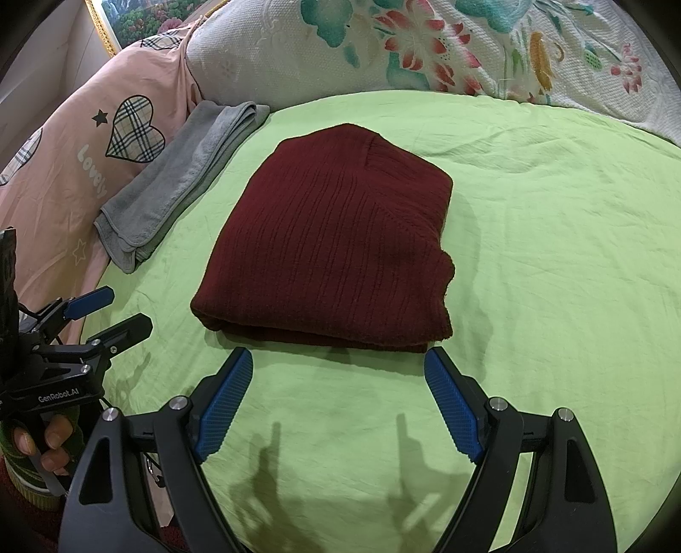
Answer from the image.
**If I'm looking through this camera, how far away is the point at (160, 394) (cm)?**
Depth: 22.9 cm.

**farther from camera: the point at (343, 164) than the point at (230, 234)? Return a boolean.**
True

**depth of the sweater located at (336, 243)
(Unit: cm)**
About 20.2 cm from the camera.

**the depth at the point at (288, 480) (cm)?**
Close to 15.5 cm.

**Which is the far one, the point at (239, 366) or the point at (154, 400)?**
That's the point at (154, 400).

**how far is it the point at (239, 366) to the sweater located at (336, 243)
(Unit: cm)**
I'd say 12.5 cm.

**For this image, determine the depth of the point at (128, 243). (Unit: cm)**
Roughly 38.1 cm from the viewpoint.

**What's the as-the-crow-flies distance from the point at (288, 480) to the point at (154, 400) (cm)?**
That's roughly 19.0 cm.

